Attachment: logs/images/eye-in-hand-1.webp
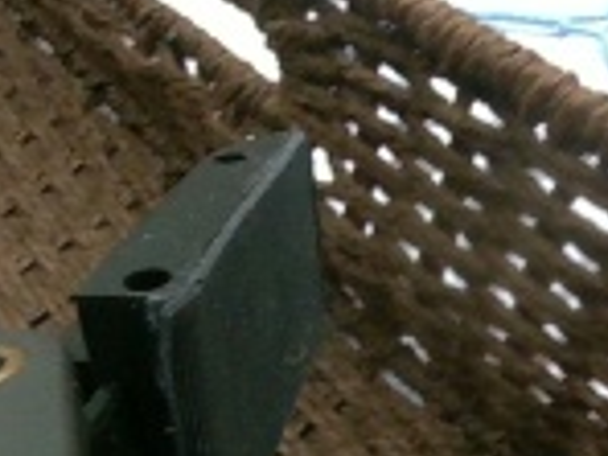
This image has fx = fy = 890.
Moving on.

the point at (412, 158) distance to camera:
185 mm.
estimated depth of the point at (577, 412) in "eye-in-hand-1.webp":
176 mm.
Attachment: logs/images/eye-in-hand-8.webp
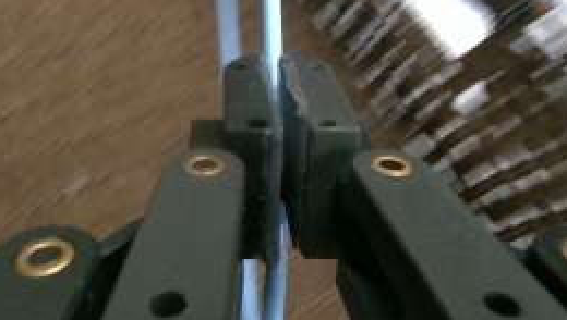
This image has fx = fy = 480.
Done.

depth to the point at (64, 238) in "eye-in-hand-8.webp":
64 mm.
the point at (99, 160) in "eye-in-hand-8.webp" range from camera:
218 mm.
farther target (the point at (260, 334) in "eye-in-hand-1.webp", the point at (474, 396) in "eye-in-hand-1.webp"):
The point at (474, 396) in "eye-in-hand-1.webp".
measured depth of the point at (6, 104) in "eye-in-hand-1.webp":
340 mm.
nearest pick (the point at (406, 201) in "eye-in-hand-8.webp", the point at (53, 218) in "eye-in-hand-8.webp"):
The point at (406, 201) in "eye-in-hand-8.webp".
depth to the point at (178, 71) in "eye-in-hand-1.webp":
262 mm.
